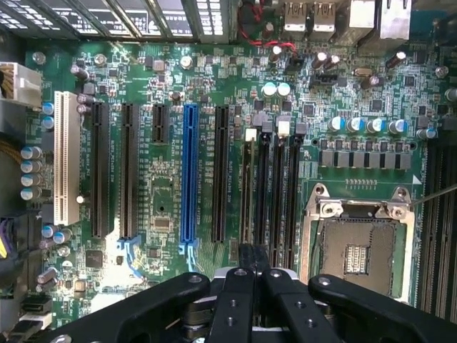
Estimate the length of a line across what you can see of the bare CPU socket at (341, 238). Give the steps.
Actual size ~ 7.5 cm
Opposite edges: (303, 235), (412, 244)
Apparent size = sqrt((412 - 303)**2 + (244 - 235)**2) = 109 px
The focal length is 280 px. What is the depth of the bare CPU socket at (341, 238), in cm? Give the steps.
Distance from the camera = focal length * actual size / apparent size = 280 * 7.5 / 109 = 19.3 cm
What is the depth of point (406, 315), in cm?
8.1
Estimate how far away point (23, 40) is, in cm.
18.4
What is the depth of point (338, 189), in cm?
18.8
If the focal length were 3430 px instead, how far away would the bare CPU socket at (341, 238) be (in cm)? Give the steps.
Distance from the camera = focal length * actual size / apparent size = 3430 * 7.5 / 109 = 236.0 cm
